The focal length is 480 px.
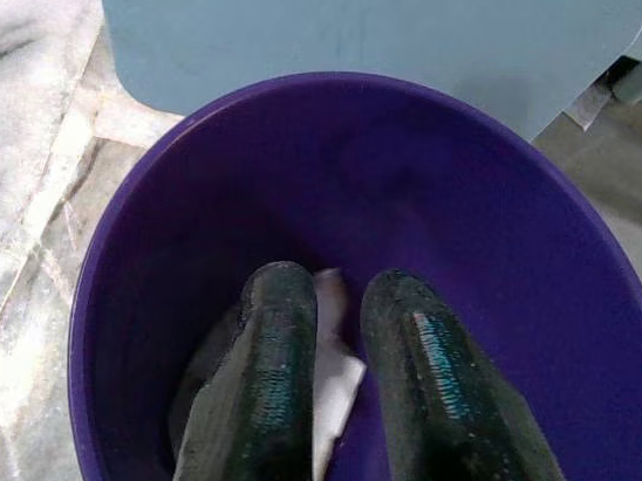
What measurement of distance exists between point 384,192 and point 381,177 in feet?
0.05

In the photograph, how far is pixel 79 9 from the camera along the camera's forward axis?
0.88 m

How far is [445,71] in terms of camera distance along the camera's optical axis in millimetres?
334

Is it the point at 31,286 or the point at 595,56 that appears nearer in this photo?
the point at 595,56

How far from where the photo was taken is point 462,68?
33.1 centimetres

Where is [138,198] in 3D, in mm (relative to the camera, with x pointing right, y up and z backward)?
(-72, 17, -187)

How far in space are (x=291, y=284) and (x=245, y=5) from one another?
25.8cm

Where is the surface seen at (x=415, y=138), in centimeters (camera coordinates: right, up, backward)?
(5.5, 5.9, -28.1)

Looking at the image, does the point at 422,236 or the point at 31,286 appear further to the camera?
the point at 31,286

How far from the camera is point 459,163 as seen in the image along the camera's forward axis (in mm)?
289

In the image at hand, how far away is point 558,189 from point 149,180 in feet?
0.71

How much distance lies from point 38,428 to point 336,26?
584mm

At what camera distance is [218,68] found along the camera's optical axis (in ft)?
1.08

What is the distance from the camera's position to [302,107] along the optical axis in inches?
9.63

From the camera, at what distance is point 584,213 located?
267mm

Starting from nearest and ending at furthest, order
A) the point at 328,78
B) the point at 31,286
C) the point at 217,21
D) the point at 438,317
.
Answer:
1. the point at 438,317
2. the point at 328,78
3. the point at 217,21
4. the point at 31,286

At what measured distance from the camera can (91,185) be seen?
0.74 m
